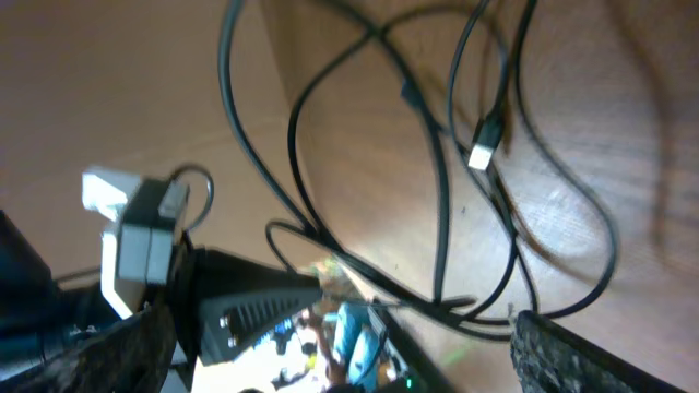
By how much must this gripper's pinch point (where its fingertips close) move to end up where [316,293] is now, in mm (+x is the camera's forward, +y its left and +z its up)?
(144, 20, -31)

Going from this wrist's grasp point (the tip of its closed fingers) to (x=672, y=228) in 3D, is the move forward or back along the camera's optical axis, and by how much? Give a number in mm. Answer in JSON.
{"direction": "forward", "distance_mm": 44}

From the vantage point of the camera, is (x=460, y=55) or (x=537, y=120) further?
(x=460, y=55)

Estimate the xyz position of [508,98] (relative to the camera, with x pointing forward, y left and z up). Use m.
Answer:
(0.197, -0.091, 0.054)

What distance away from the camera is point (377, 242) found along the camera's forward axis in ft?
1.758

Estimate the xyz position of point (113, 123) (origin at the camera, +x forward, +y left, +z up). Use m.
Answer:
(0.746, 0.495, 0.151)

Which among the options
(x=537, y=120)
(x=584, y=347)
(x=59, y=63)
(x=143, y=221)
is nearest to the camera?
(x=584, y=347)

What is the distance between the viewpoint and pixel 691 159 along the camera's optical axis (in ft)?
0.413

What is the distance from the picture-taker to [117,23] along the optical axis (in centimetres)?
71.4

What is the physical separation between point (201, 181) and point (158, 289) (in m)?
0.672

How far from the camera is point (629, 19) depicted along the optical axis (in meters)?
0.129

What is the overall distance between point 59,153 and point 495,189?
85.2 cm

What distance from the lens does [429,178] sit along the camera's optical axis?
1.033 feet

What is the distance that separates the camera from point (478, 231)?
0.270m

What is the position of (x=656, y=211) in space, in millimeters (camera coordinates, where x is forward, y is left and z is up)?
(142, -126, -7)

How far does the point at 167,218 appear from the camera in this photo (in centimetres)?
16.8

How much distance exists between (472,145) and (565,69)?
3.09 inches

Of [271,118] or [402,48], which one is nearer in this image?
[402,48]

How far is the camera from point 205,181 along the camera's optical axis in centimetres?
82.6

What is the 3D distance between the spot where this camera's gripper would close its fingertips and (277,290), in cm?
14.0

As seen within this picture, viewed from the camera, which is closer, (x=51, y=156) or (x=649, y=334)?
(x=649, y=334)

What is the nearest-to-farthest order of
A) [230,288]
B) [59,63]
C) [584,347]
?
[584,347] → [230,288] → [59,63]

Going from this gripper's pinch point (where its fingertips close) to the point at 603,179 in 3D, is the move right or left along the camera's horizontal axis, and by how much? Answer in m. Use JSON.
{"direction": "right", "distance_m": 0.117}

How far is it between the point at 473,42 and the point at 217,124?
71.2cm

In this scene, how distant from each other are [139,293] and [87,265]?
78.4cm

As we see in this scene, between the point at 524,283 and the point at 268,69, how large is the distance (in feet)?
2.434

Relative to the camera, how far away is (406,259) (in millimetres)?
439
